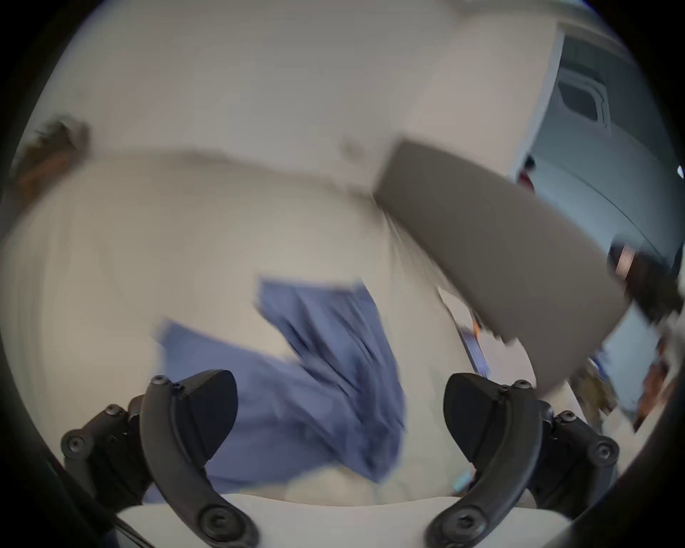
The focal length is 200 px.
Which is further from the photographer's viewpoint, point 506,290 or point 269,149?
point 269,149

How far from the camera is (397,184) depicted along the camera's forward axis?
114.8 cm

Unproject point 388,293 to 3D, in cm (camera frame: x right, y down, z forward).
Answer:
(13.3, 5.4, 58.3)

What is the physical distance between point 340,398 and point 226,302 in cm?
26.9

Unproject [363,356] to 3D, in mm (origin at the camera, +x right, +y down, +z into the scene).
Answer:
(39, 151, 359)

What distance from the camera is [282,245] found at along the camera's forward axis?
57.2 cm

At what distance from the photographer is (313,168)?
1.192 metres

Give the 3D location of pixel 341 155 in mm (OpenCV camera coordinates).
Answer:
(-8, -781, 1183)

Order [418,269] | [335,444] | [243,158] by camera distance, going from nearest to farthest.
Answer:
[335,444] → [418,269] → [243,158]

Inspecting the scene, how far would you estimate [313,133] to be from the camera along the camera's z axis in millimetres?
1039

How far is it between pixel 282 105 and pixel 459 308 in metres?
1.372

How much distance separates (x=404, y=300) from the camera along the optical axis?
23.13 inches

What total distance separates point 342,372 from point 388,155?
141.0 cm

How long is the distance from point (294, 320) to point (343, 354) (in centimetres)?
11.4

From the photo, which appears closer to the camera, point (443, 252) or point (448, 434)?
point (448, 434)

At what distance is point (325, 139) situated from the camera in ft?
3.564

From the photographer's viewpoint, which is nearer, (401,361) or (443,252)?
(401,361)

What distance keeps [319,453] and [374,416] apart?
0.107 metres

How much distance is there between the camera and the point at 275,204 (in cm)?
78.4

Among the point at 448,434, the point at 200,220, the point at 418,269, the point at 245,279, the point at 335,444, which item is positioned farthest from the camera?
the point at 418,269

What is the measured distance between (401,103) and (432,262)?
3.608ft

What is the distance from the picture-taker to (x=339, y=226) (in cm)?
84.1

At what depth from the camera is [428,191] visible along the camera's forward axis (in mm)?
925
